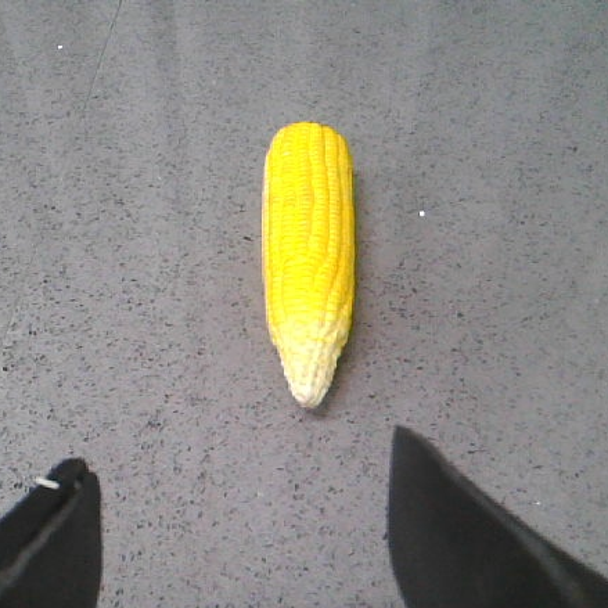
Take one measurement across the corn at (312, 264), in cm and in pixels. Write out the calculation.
Actual size ≈ 4.4 cm
Endpoints: (263, 264), (353, 264)
Size in the image = 353 - 263 = 90 px
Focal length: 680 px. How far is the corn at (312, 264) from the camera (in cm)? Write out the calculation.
Distance = focal length · actual size / size in the image = 680 · 4.4 / 90 = 33.2 cm
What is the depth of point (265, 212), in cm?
36.4
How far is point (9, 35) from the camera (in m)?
0.56
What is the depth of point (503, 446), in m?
0.31
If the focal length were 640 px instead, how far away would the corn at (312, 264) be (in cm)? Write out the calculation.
Distance = focal length · actual size / size in the image = 640 · 4.4 / 90 = 31.3 cm
